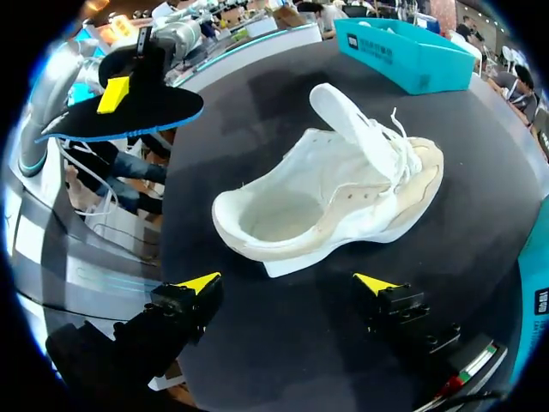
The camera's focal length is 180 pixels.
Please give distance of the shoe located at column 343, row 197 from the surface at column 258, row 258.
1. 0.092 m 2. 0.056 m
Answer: 1
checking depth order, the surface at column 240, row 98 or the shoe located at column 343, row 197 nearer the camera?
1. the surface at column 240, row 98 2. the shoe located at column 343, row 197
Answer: 2
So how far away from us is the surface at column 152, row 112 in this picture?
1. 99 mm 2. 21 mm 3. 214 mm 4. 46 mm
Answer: 1
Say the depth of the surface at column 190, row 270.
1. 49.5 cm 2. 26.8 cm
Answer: 2
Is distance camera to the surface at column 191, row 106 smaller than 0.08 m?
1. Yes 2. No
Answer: 2
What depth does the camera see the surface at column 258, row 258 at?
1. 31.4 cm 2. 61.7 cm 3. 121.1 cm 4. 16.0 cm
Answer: 4
